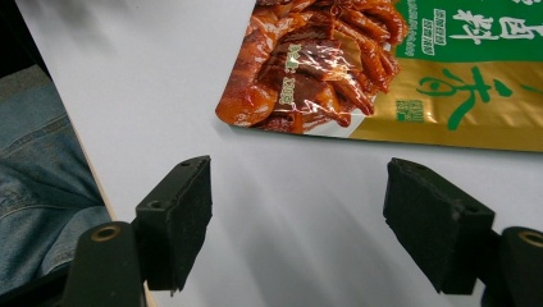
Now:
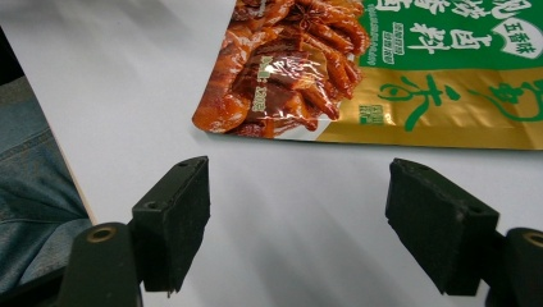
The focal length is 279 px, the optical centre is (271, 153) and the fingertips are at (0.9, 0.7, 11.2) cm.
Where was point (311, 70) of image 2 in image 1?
[343, 61]
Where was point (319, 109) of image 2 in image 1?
[352, 103]
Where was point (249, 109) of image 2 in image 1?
[276, 101]
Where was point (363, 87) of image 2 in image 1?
[400, 80]
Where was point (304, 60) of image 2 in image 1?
[335, 50]
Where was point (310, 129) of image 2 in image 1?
[343, 125]
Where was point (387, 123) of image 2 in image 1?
[427, 120]
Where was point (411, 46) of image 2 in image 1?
[454, 36]
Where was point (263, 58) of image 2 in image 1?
[291, 46]
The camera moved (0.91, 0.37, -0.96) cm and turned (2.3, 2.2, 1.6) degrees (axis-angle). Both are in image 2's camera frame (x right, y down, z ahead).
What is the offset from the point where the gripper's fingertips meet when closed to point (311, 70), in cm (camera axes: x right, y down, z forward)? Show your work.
Match in image 1: (343, 61)
Lens distortion: small
Without the rotation = (343, 61) rotated by (-2.3, -2.2, -1.6) degrees = (328, 72)
Shift in x = 328 − 311 = 17 px
Pixels from centre = 328 − 271 = 57 px
Depth = (focal length × move right − pixels from centre × move ahead) ÷ shift = (279 × 0.91 − 57 × (-0.96)) ÷ 17 = (253.89 − (-54.72)) ÷ 17 = 308.61 ÷ 17 = 18.2 cm
Right of the camera = (x − centre x) × depth ÷ focal length = (311 − 271) × 18.2 ÷ 279 = 2.6 cm
Down from the camera = (y − centre y) × depth ÷ focal length = (70 − 153) × 18.2 ÷ 279 = -5.4 cm
From the fingertips = (right, down, depth) − fingertips = (2.6, -5.4, 18.2) − (0.9, 0.7, 11.2) = (1.7, -6.1, 7.0) cm
Between the fingers? no
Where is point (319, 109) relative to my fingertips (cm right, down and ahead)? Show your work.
Match in image 1: (352, 103)
Lens distortion: small
Without the rotation = (352, 103) rotated by (-2.3, -2.2, -1.6) degrees = (339, 113)
Shift in x = 339 − 319 = 20 px
Pixels from centre = 339 − 271 = 68 px
Depth = (focal length × move right − pixels from centre × move ahead) ÷ shift = (279 × 0.91 − 68 × (-0.96)) ÷ 20 = (253.89 − (-65.28)) ÷ 20 = 319.17 ÷ 20 = 16.0 cm
Right of the camera = (x − centre x) × depth ÷ focal length = (319 − 271) × 16.0 ÷ 279 = 2.8 cm
Down from the camera = (y − centre y) × depth ÷ focal length = (109 − 153) × 16.0 ÷ 279 = -2.5 cm
From the fingertips = (right, down, depth) − fingertips = (2.8, -2.5, 16.0) − (0.9, 0.7, 11.2) = (1.9, -3.2, 4.8) cm
Between the fingers? no
